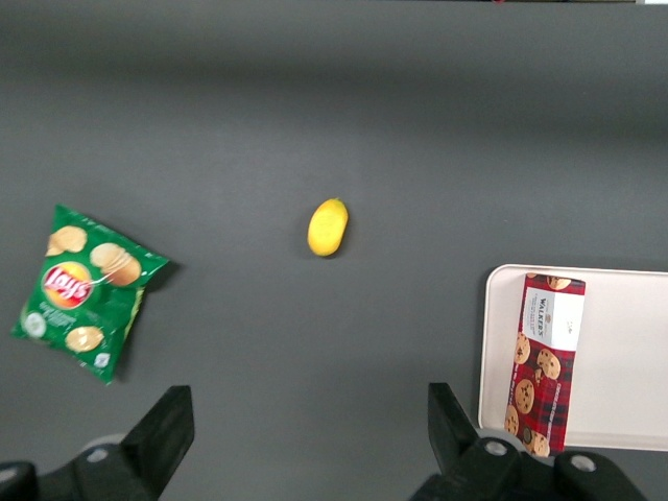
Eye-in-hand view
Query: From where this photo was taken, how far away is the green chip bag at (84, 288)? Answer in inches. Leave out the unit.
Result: 21.5
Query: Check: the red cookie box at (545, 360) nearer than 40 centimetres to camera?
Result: No
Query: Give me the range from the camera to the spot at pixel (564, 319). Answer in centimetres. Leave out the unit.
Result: 52.0
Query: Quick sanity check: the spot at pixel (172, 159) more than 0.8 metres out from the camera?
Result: No
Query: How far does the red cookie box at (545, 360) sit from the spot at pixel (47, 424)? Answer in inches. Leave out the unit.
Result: 28.5
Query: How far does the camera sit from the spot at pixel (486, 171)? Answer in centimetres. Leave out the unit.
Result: 60.3
